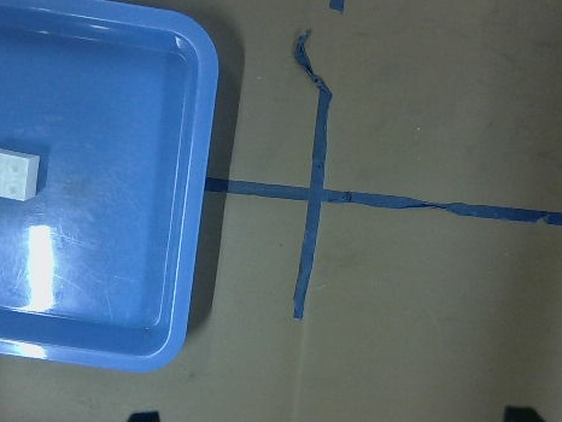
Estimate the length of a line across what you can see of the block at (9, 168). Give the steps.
True span ~ 3.3 cm
Edge pixels: (5, 196), (13, 152)
Span in pixels = sqrt((13 - 5)**2 + (196 - 152)**2) = 45 px
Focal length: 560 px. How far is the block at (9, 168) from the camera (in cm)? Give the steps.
Depth = focal length * true span / span in pixels = 560 * 3.3 / 45 = 41.1 cm
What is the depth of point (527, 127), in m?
0.420
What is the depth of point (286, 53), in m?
0.408
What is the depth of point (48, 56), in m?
0.406
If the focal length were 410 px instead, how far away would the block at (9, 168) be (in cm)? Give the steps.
Depth = focal length * true span / span in pixels = 410 * 3.3 / 45 = 30.1 cm
